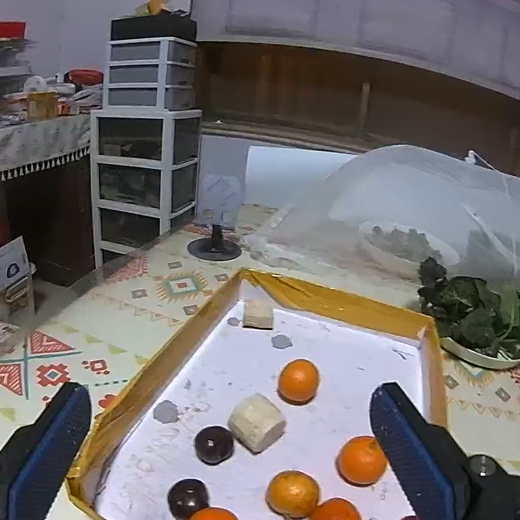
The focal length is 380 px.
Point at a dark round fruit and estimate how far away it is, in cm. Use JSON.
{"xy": [188, 498], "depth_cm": 19.7}
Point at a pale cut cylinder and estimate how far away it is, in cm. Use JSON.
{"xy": [257, 422], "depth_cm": 24.8}
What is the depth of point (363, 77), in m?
1.35
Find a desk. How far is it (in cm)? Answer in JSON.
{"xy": [89, 357], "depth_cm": 33.5}
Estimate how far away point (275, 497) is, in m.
0.20
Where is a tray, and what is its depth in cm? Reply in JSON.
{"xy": [334, 298], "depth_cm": 40.8}
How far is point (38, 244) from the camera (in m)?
1.73
